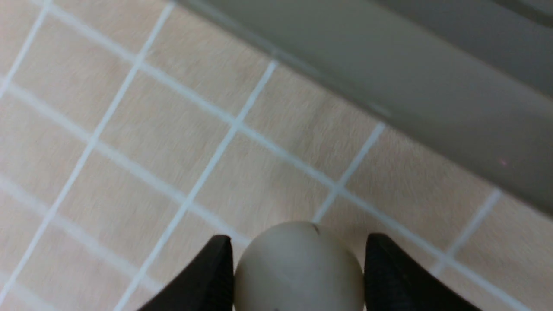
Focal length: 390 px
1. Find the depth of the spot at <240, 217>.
About 6.1 inches.
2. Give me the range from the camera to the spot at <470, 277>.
About 5.6 inches.
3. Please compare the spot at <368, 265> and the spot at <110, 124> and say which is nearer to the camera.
The spot at <368, 265>.
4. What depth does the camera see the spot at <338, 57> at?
About 5.7 inches.
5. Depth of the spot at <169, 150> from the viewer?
About 6.2 inches.
